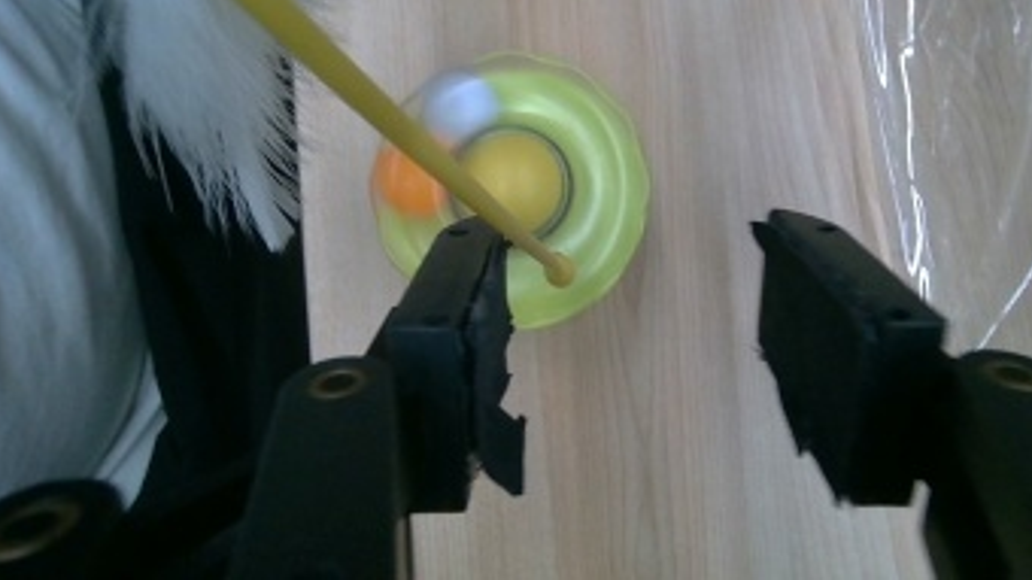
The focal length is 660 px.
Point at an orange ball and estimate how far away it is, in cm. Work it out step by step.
Position in the image: (411, 192)
Endpoints: (377, 162), (434, 211)
Span in pixels = sqrt((434 - 377)**2 + (211 - 162)**2) = 75 px
True span ~ 2.3 cm
Distance = focal length * true span / span in pixels = 660 * 2.3 / 75 = 20.2 cm
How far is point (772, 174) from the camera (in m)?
0.269
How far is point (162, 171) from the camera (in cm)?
27.3
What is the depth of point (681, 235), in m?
0.262
